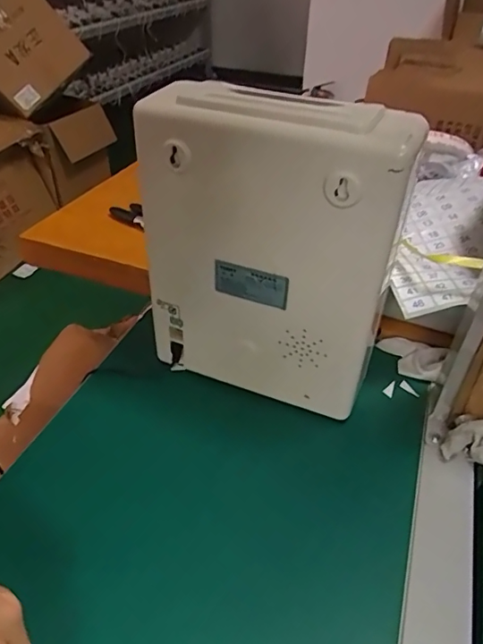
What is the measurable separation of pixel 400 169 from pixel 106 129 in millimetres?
2195

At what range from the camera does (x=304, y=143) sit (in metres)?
0.302

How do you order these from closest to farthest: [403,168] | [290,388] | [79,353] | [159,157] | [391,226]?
[403,168] → [391,226] → [159,157] → [290,388] → [79,353]

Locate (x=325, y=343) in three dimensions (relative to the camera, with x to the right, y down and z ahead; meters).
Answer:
(0.064, 0.016, 0.380)

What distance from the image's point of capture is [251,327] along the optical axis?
40.2 centimetres

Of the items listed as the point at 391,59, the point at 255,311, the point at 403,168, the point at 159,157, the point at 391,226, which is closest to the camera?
the point at 403,168

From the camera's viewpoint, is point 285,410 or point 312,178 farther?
point 285,410

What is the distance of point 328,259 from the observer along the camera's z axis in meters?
0.342

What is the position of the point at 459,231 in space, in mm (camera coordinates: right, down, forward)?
(206, -86, 471)

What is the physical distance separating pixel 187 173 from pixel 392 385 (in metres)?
0.265

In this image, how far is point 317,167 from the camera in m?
0.306

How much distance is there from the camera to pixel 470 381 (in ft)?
1.282

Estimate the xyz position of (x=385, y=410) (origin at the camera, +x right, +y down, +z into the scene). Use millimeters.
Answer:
(129, 79, 446)

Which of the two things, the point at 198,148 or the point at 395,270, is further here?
the point at 395,270

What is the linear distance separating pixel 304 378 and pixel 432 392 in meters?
0.134

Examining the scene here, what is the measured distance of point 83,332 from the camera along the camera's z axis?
55.87 inches

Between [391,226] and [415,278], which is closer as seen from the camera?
[391,226]

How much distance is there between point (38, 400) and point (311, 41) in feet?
6.618

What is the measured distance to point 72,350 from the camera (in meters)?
1.370

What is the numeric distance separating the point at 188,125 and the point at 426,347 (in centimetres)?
30.7

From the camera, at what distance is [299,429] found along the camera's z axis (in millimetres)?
430

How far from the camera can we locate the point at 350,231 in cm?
32.4

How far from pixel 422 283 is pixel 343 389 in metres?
0.119
